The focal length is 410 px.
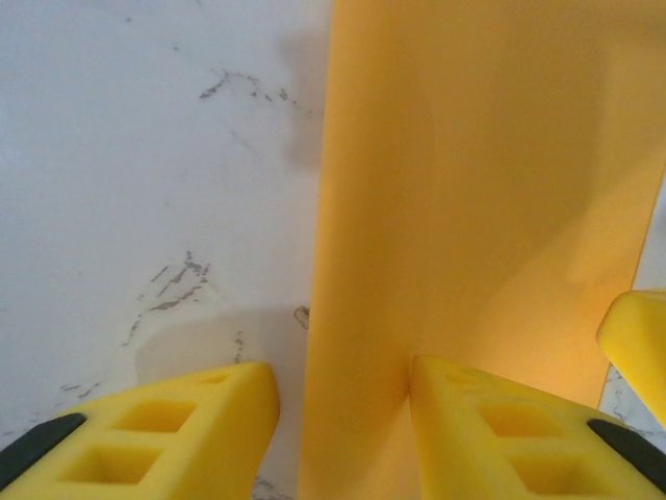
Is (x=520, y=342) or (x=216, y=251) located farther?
(x=520, y=342)

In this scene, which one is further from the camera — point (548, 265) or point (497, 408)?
point (548, 265)

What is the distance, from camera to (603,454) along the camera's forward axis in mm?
55

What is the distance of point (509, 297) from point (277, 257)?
0.196ft

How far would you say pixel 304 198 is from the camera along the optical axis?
8.0cm

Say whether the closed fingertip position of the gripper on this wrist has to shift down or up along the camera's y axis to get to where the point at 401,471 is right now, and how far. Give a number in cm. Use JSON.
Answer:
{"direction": "down", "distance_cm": 2.9}

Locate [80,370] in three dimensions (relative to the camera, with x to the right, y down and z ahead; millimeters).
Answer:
(-48, 23, 78)

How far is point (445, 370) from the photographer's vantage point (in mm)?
81

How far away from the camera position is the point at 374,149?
0.271ft

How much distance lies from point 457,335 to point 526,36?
2.71 inches

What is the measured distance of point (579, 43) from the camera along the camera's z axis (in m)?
0.088

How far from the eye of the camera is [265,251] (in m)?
0.081

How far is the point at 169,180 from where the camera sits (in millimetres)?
73

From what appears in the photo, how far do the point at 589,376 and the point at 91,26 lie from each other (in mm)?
143

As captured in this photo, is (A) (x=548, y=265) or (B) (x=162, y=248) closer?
(B) (x=162, y=248)

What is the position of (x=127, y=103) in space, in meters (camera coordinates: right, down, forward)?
(-0.034, -0.024, 0.068)

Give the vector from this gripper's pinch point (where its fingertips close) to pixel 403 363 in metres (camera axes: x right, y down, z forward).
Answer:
(0.016, -0.002, 0.003)

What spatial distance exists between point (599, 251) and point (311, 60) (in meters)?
0.086

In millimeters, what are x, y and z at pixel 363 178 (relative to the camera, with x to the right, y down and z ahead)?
(7, -14, 83)

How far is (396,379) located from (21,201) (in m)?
0.084

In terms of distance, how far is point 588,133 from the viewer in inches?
3.71

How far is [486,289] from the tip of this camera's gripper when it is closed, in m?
0.042

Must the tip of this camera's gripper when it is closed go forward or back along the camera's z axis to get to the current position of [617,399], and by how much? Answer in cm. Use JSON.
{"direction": "forward", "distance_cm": 2.6}

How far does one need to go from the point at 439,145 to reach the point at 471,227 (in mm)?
21

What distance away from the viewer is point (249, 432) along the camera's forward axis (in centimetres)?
8.2
